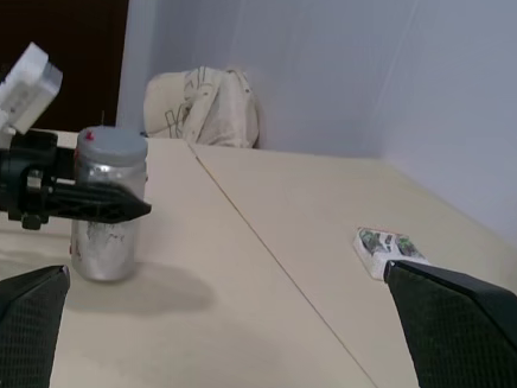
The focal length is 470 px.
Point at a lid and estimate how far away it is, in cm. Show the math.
Position in the image: (103, 145)
Edge pixels: (78, 141), (146, 152)
Apparent span = sqrt((146 - 78)^2 + (152 - 141)^2) = 69 px
Actual span ≈ 5.1 cm
Distance = focal length * actual span / apparent span = 470 * 5.1 / 69 = 34.7 cm
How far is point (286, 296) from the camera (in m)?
0.447
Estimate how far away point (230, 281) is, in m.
0.448
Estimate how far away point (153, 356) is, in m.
0.344
